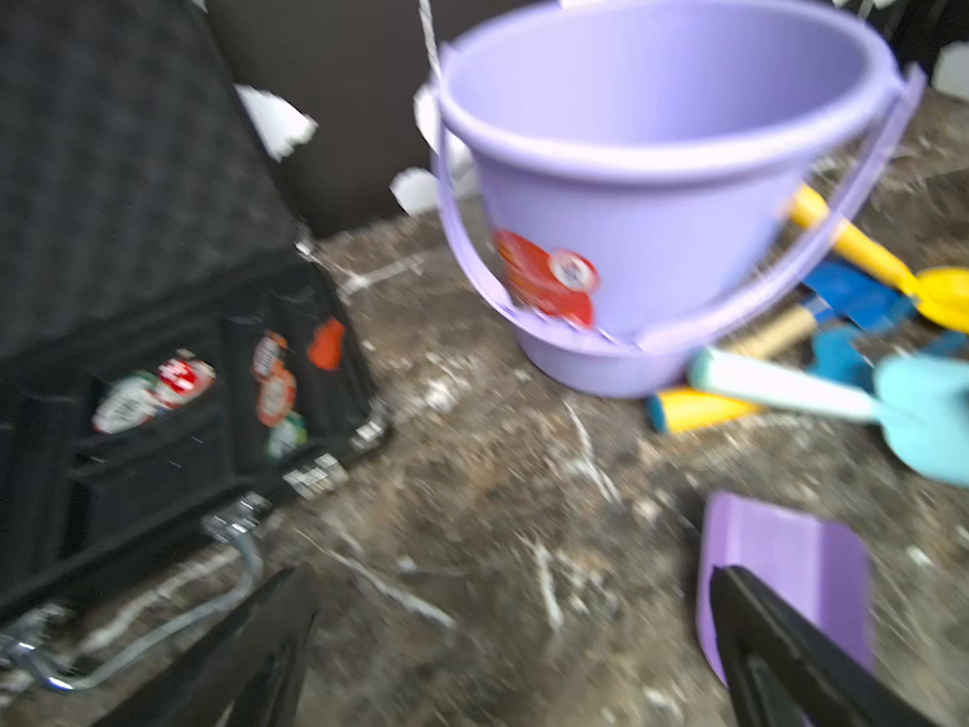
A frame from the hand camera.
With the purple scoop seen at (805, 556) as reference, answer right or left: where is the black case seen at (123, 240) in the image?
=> left
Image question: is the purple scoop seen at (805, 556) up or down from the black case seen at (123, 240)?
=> down
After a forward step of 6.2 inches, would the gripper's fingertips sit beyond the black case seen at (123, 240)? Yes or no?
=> No
